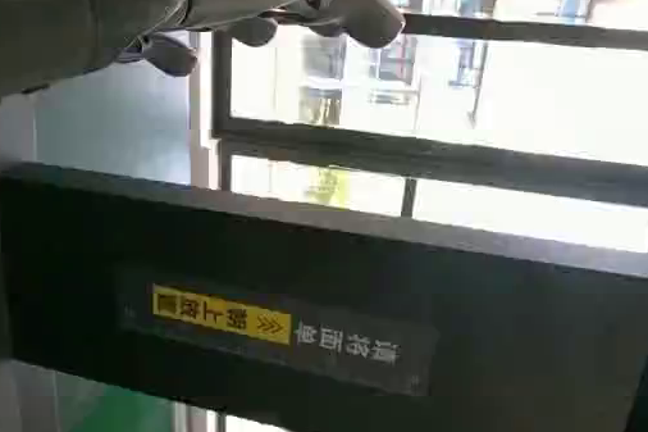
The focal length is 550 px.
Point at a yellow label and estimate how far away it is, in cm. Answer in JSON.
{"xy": [240, 318], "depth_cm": 32.7}
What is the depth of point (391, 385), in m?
0.304
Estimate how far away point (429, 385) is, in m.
0.297
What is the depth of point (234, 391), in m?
0.338
